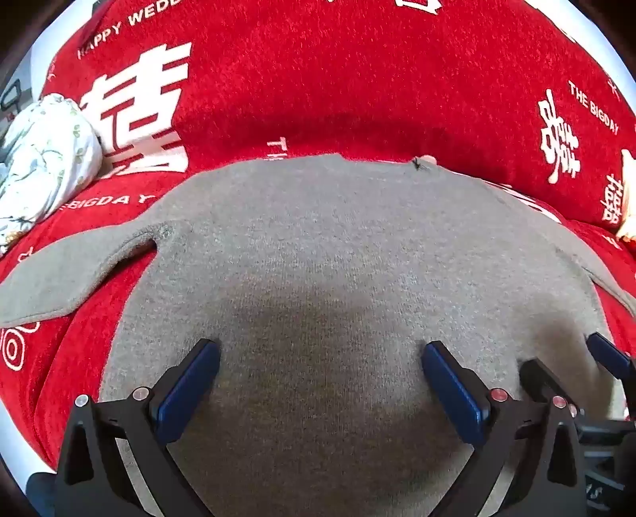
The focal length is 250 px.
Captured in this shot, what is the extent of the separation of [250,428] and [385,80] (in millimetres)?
403

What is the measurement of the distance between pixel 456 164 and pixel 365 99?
0.193 metres

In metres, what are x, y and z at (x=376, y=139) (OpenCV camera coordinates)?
(0.087, -0.203, 0.334)

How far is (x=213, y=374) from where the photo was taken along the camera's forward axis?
10.4 cm

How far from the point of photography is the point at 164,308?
0.133 metres

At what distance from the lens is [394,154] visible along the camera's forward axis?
1.162ft

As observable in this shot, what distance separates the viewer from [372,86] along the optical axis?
26.9 centimetres

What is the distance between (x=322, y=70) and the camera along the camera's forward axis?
260 millimetres

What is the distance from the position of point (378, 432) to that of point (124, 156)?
594mm

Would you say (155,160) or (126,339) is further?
(155,160)

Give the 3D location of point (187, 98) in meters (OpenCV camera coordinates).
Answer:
(-0.220, -0.287, 0.287)

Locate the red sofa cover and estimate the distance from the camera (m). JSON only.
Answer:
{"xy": [357, 80], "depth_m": 0.265}

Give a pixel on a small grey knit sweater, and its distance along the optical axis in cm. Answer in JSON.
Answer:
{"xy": [318, 247], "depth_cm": 17.8}

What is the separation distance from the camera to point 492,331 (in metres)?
0.131

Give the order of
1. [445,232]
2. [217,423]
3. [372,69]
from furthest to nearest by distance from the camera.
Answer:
[372,69], [445,232], [217,423]

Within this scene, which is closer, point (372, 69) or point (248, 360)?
point (248, 360)

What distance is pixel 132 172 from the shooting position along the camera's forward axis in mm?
339

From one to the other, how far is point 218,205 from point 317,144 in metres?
0.220

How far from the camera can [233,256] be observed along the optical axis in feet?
0.547
